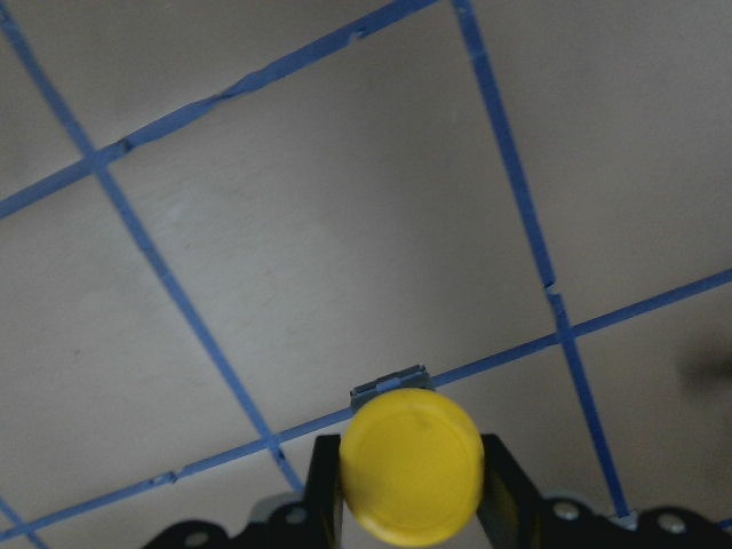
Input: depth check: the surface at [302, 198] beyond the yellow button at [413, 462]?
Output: yes
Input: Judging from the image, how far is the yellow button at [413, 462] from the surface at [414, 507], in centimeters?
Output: The distance of the yellow button at [413, 462] from the surface at [414, 507] is about 1.1 cm.
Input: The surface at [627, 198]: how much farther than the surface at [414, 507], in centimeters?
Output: Seen from the camera, the surface at [627, 198] lies further off than the surface at [414, 507] by about 20.4 cm.
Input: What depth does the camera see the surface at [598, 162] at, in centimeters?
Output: The distance from the camera to the surface at [598, 162] is 33.2 cm.
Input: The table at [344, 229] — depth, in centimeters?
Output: The table at [344, 229] has a depth from the camera of 35.2 cm.
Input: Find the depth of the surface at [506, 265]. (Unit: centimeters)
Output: The distance between the camera and the surface at [506, 265] comes out to 36.2 cm.
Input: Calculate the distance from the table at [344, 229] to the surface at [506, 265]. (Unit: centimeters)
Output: Between the table at [344, 229] and the surface at [506, 265], the distance is 11.3 cm.
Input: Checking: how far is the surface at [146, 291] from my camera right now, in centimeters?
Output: The camera is separated from the surface at [146, 291] by 37.2 cm.
